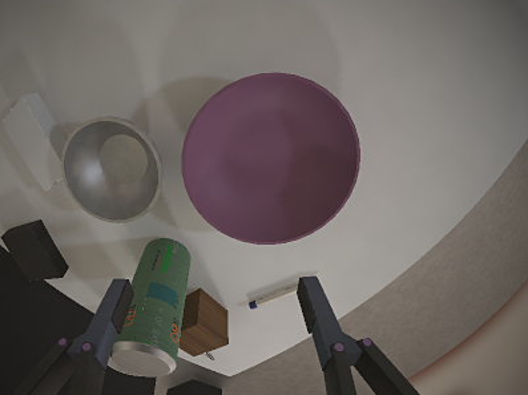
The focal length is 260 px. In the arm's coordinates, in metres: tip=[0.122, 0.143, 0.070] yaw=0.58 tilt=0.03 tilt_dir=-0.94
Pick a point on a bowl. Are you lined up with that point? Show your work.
Bowl: at (270, 158)
Where the gripper would land: (216, 219)
Error right in the image ≈ 0.048 m
Error up in the image ≈ 0.046 m
Image right, in the arm's axes = (cos(yaw), sin(yaw)) = (cos(0.58), sin(0.58)) = (0.836, 0.548)
Image up, in the arm's axes = (-sin(yaw), cos(yaw)) = (-0.548, 0.836)
Move = error right × image right + error up × image up = 0.048 × (0.836, 0.548) + 0.046 × (-0.548, 0.836) = (0.015, 0.065) m
Target = tip + move = (0.122, 0.143) + (0.015, 0.065) = (0.137, 0.208) m
Length of the move = √(0.015² + 0.065²) = 0.067 m
Lined up (within 0.02 m)? 0.067 ≥ 0.02, so no
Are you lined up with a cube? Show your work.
Cube: at (202, 325)
Where the gripper would land: (216, 219)
Error right in the image ≈ -0.020 m
Error up in the image ≈ -0.118 m
Image right, in the arm's axes = (cos(yaw), sin(yaw)) = (cos(0.58), sin(0.58)) = (0.836, 0.548)
Image up, in the arm's axes = (-sin(yaw), cos(yaw)) = (-0.548, 0.836)
Move = error right × image right + error up × image up = -0.020 × (0.836, 0.548) + (-0.118) × (-0.548, 0.836) = (0.048, -0.110) m
Target = tip + move = (0.122, 0.143) + (0.048, -0.110) = (0.170, 0.033) m
Length of the move = √(0.048² + (-0.110)²) = 0.120 m
Lined up (within 0.02 m)? 0.120 ≥ 0.02, so no
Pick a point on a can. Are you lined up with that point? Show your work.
Can: at (154, 311)
Where the gripper would land: (216, 219)
Error right in the image ≈ -0.047 m
Error up in the image ≈ -0.037 m
Image right, in the arm's axes = (cos(yaw), sin(yaw)) = (cos(0.58), sin(0.58)) = (0.836, 0.548)
Image up, in the arm's axes = (-sin(yaw), cos(yaw)) = (-0.548, 0.836)
Move = error right × image right + error up × image up = -0.047 × (0.836, 0.548) + (-0.037) × (-0.548, 0.836) = (-0.019, -0.057) m
Target = tip + move = (0.122, 0.143) + (-0.019, -0.057) = (0.103, 0.086) m
Length of the move = √((-0.019)² + (-0.057)²) = 0.060 m
Lined up (within 0.02 m)? 0.060 ≥ 0.02, so no
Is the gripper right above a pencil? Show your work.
Pencil: at (273, 297)
Where the gripper would land: (216, 219)
Error right in the image ≈ 0.064 m
Error up in the image ≈ -0.125 m
Image right, in the arm's axes = (cos(yaw), sin(yaw)) = (cos(0.58), sin(0.58)) = (0.836, 0.548)
Image up, in the arm's axes = (-sin(yaw), cos(yaw)) = (-0.548, 0.836)
Move = error right × image right + error up × image up = 0.064 × (0.836, 0.548) + (-0.125) × (-0.548, 0.836) = (0.122, -0.069) m
Target = tip + move = (0.122, 0.143) + (0.122, -0.069) = (0.244, 0.074) m
Length of the move = √(0.122² + (-0.069)²) = 0.140 m
Lined up (within 0.02 m)? 0.140 ≥ 0.02, so no
